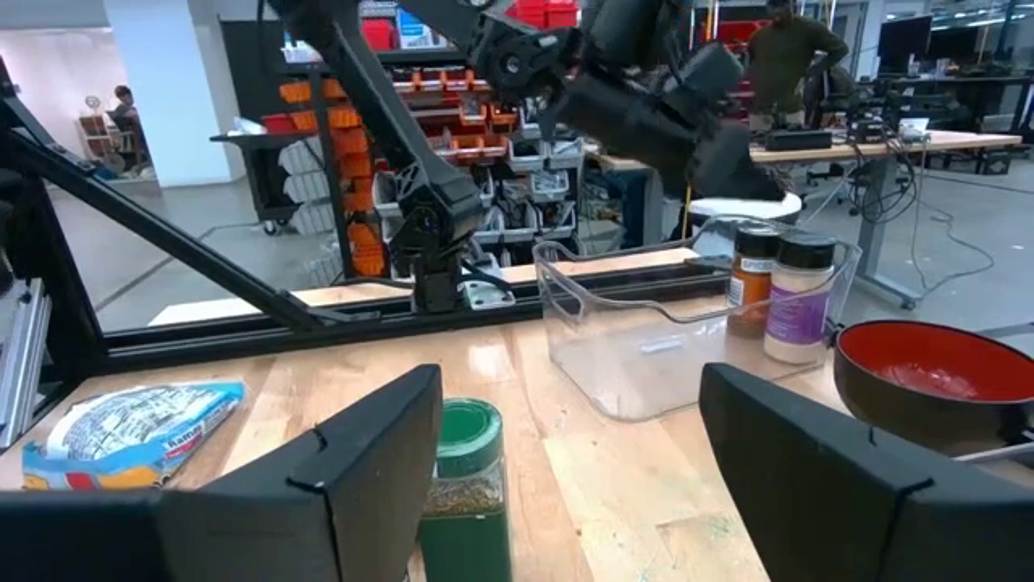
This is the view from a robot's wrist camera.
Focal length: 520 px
Operator: From the camera's view, would pushing the jar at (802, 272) on its right side make it slide toward the food packet at (126, 434)?
Robot: yes
Operator: To check whether a tray fits between them, you run a ruler from the jar toward the food packet at (126, 434). Which way in the picture does it point, left or right?
Robot: left
Operator: If a banner gradually covered the image from the bottom up, which of the food packet at (126, 434) or the jar would be hidden first?
Robot: the food packet
